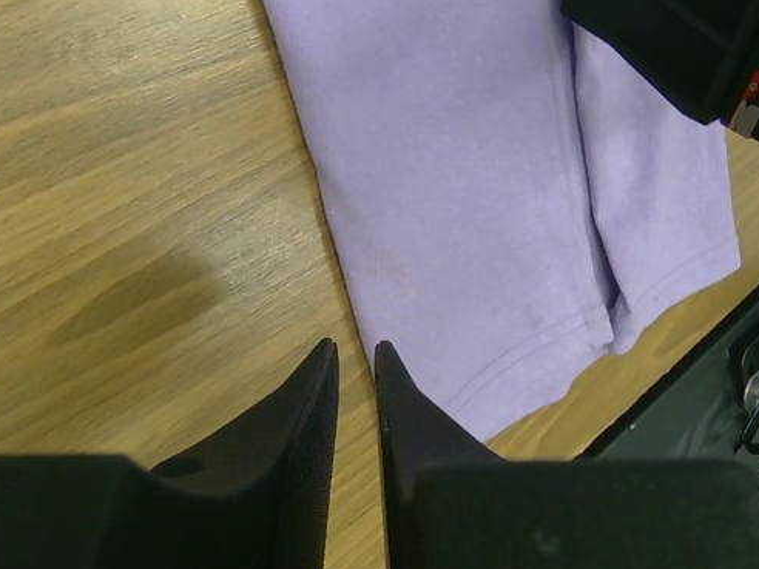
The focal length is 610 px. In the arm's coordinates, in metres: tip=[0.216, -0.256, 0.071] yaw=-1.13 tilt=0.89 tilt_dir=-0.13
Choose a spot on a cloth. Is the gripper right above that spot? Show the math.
Cloth: at (425, 39)
Where the gripper would land: (261, 311)
Gap right in the picture ≈ 0.061 m
Gap up in the picture ≈ 0.091 m
Picture right, in the arm's axes = (cos(yaw), sin(yaw)) = (cos(-1.13), sin(-1.13)) = (0.427, -0.904)
Picture up, in the arm's axes = (-sin(yaw), cos(yaw)) = (0.904, 0.427)
Move = gap right × picture right + gap up × picture up = 0.061 × (0.427, -0.904) + 0.091 × (0.904, 0.427) = (0.108, -0.016) m
Goal = tip + move = (0.216, -0.256) + (0.108, -0.016) = (0.324, -0.272) m
Distance to move = √(0.108² + (-0.016)²) = 0.109 m
Lined up (within 0.02 m)? 0.109 ≥ 0.02, so no
